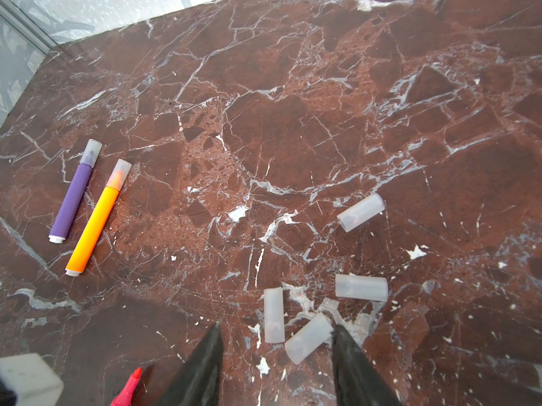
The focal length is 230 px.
**Question:** Give me the range from the camera to the surface at (152, 95). Measure in centimetres. Return JSON.
**Answer:** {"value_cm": 34.7}

**Question:** Work out whether the surface at (200, 62) or the surface at (513, 213) is the more distant one. Return JSON.
**Answer:** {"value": "surface at (200, 62)"}

**Question:** Check which of the surface at (56, 95) and the surface at (309, 228) is farther from the camera. Return JSON.
**Answer:** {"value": "surface at (56, 95)"}

**Question:** How far off is the surface at (530, 376) from whoever took this picture? Measure in centimetres. Return JSON.
**Answer:** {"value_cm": 13.2}

**Question:** Please report the distance between the lens and the surface at (429, 349). Measure in centimetres. Return JSON.
**Answer:** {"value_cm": 15.0}

**Question:** How far is the surface at (429, 349) located from the surface at (513, 213)? Measure in centimetres. Return JSON.
**Answer:** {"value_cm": 11.2}

